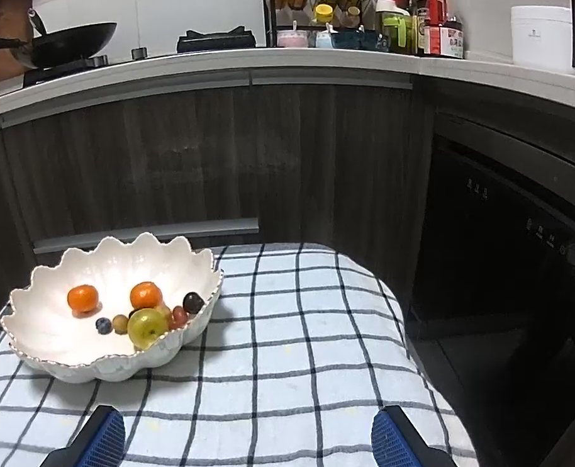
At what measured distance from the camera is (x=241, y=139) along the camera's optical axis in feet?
2.674

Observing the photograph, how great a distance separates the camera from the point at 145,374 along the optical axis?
0.384m

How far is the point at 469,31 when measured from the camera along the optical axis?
2.658 ft

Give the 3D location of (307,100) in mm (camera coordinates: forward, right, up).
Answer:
(797, 47, 286)

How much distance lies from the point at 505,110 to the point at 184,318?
1.923ft

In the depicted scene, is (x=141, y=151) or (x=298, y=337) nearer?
(x=298, y=337)

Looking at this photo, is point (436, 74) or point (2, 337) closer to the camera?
point (2, 337)

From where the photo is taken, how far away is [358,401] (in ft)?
1.129

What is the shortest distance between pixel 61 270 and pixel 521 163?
712mm

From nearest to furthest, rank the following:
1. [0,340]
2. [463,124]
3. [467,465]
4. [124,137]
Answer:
[467,465], [0,340], [463,124], [124,137]

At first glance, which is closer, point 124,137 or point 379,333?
point 379,333

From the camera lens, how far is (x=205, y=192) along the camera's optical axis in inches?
33.61

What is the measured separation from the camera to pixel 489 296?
0.637 meters

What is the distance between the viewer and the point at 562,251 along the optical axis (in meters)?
0.441

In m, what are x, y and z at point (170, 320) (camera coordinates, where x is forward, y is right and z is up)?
(0.450, -0.142, -0.104)

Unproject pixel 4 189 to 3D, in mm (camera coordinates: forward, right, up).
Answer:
(765, -680, 140)

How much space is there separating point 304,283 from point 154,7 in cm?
112.9

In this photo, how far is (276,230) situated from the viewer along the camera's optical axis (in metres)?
0.915

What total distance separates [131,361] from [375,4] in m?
1.133

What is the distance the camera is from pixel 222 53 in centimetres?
71.3

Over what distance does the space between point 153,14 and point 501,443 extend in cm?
151.5

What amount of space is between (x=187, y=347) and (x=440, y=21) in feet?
2.962

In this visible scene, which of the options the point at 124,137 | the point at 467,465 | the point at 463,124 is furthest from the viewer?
the point at 124,137
